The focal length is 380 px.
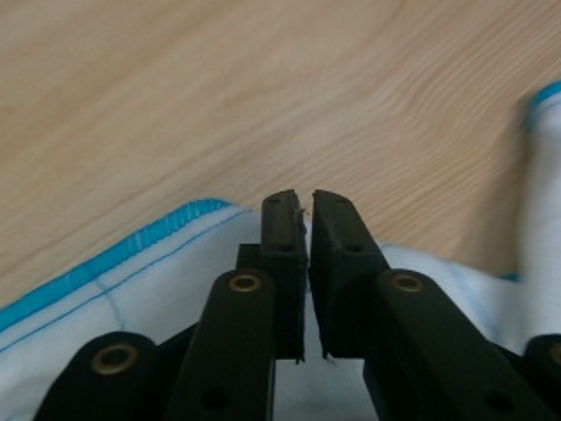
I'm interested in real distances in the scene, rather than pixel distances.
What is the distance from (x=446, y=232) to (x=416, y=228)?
0.010m

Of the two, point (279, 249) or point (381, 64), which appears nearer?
point (279, 249)

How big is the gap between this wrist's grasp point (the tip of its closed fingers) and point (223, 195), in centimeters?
3.8

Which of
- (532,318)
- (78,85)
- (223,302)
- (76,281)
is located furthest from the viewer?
(78,85)

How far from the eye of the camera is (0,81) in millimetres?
156

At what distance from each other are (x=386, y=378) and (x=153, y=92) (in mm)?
135

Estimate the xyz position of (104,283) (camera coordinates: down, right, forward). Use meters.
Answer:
(0.025, -0.060, 0.127)

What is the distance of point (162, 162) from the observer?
0.467 feet

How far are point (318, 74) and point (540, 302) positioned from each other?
110mm

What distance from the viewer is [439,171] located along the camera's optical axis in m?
0.141

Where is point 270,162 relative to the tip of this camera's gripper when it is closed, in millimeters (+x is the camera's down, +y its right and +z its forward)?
(-26, -10, 29)

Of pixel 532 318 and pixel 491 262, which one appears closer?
pixel 532 318

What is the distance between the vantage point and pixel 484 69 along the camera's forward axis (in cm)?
15.6

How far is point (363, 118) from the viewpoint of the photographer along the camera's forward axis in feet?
0.487

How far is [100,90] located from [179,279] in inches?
3.66

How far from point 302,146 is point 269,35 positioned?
55 millimetres

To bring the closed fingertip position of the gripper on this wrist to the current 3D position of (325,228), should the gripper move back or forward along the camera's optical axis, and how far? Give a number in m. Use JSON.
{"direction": "back", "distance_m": 0.024}

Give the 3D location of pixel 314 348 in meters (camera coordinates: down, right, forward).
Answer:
(0.037, 0.009, 0.103)

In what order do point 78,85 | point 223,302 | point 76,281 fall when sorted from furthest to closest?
point 78,85
point 76,281
point 223,302

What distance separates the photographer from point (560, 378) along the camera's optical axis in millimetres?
55

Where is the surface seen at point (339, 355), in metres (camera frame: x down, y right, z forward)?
(0.032, 0.013, 0.084)

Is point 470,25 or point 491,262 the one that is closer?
point 491,262

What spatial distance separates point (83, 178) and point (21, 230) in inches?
1.11

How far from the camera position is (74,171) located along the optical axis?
142 mm

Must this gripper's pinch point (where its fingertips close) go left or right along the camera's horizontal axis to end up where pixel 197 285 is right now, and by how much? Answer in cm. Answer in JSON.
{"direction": "left", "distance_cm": 3.0}

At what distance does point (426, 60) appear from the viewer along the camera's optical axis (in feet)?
0.517

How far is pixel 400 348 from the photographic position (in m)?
0.062
